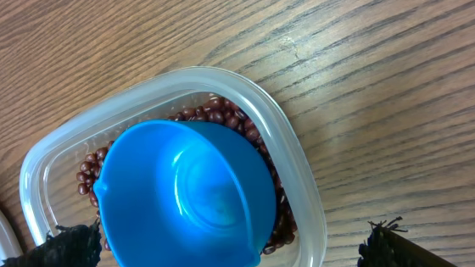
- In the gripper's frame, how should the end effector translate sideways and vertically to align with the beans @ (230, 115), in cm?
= left: 0.3, up: 2.5
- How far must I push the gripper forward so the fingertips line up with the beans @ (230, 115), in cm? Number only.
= 5.8
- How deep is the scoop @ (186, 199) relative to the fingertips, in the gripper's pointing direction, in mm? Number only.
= 67
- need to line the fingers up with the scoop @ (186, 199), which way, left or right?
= left
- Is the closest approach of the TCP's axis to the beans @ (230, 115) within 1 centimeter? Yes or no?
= No.
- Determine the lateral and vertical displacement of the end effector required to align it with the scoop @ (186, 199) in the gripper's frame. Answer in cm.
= left: 3.1, down: 3.3
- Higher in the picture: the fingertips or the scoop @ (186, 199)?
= The scoop @ (186, 199).
